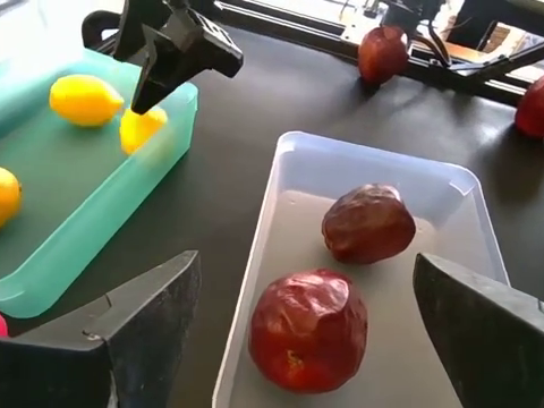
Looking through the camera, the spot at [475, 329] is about 7.7 cm away.
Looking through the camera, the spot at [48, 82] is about 40.0 cm away.
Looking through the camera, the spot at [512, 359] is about 6.7 cm away.
